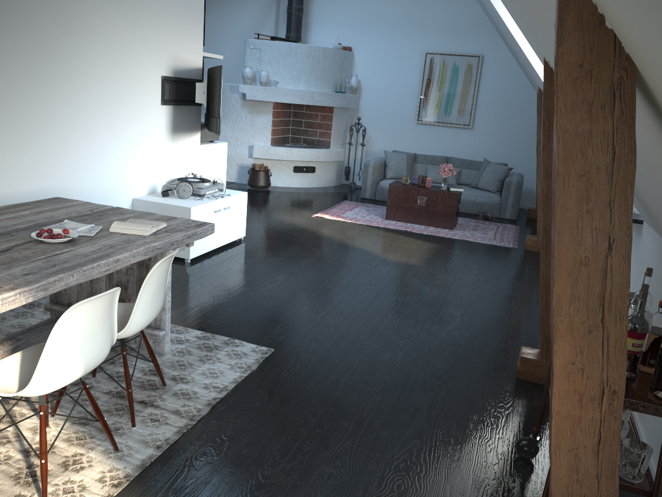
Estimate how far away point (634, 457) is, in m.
1.871
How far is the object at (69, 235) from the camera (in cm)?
269.7
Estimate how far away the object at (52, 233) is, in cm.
270.1
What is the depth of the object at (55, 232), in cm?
271.0
